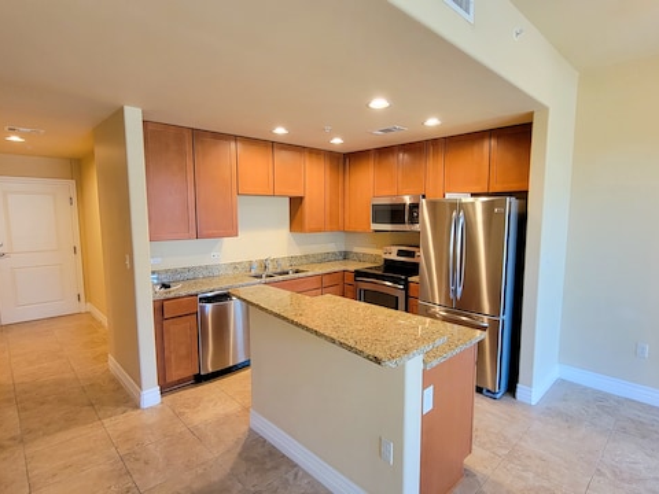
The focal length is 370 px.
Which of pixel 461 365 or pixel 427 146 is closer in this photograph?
pixel 461 365

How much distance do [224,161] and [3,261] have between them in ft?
12.4

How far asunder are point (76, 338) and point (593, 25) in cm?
593

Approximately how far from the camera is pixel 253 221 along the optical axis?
4.39 m

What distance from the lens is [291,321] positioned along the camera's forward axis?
1.97 m

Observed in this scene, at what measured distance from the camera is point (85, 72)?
2079 mm

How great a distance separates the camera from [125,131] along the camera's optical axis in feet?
9.08

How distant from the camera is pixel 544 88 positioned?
2.51m

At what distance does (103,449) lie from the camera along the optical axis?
8.30 ft

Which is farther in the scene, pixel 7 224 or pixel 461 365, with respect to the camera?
pixel 7 224

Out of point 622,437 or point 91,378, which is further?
point 91,378

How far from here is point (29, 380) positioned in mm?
3560

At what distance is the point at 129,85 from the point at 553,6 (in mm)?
2512

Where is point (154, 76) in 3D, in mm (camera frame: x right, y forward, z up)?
(-996, 2136, 975)

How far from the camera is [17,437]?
2697mm

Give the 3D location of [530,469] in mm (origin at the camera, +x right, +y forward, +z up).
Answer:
(1234, 2204, -1367)

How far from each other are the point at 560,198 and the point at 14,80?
394cm

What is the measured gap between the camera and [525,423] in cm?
270

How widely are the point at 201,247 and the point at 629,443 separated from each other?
3.99m

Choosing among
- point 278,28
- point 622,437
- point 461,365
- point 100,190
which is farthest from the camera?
point 100,190

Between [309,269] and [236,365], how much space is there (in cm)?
135

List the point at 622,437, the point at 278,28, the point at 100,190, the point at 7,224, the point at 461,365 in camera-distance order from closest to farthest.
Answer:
the point at 278,28 → the point at 461,365 → the point at 622,437 → the point at 100,190 → the point at 7,224

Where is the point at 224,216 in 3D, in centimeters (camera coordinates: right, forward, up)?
(-106, 376, 31)
